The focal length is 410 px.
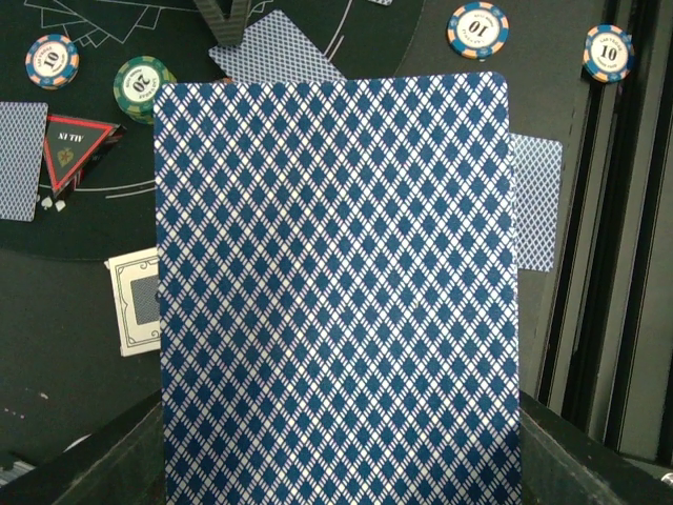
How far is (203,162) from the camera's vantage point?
0.069m

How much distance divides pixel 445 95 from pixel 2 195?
1.130ft

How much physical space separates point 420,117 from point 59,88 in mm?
338

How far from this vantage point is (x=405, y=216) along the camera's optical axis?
70 mm

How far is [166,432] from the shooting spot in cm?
7.0

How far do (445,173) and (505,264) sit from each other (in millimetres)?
18

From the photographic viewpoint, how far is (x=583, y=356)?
0.262 metres

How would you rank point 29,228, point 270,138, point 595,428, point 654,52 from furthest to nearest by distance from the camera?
point 29,228 → point 654,52 → point 595,428 → point 270,138

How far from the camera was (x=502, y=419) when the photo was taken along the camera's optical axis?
6.9 centimetres

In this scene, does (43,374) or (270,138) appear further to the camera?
(43,374)

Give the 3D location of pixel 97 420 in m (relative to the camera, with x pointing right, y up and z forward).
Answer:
(-0.162, -0.111, 0.275)

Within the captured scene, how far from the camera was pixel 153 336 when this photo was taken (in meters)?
0.257

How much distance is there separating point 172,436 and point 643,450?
28.0 cm

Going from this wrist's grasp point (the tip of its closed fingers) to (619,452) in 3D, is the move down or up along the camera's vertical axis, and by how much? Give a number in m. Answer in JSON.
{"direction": "down", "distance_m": 0.083}

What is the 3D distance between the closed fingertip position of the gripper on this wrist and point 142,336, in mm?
205

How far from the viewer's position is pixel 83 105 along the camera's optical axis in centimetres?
30.1

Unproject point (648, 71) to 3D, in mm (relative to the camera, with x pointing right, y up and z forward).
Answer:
(203, 121, 267)

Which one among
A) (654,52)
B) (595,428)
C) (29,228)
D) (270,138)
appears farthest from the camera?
(29,228)

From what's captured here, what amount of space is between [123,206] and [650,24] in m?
0.381

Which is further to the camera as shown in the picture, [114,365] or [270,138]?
[114,365]

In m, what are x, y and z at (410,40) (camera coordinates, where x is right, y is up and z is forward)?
(0.050, 0.148, 0.282)

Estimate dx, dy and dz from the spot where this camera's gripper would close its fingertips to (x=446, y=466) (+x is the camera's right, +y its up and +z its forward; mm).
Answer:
(18, -3, -26)

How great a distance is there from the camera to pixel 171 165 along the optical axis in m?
0.069

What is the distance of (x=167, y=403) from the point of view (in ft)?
0.229

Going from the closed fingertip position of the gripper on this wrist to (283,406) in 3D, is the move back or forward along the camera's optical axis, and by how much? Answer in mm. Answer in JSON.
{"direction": "back", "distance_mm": 26}

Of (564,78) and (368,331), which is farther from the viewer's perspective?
(564,78)

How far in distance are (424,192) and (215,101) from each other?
0.038m
